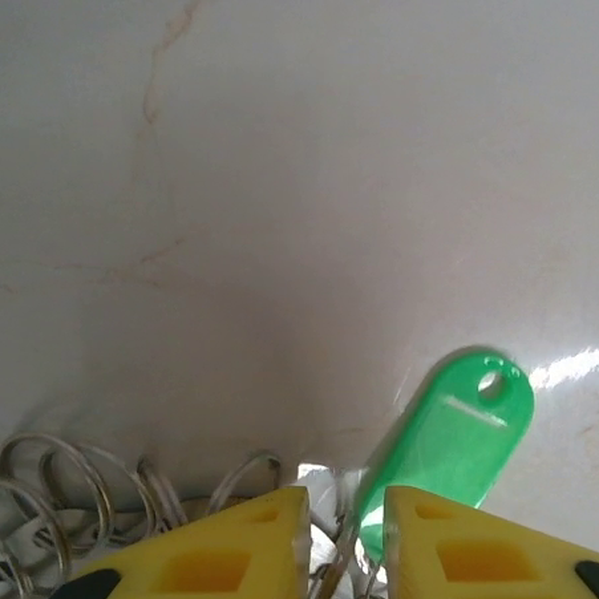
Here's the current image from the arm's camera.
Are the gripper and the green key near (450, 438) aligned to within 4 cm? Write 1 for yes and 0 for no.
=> 1
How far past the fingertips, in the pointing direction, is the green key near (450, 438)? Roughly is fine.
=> Still 1 cm.
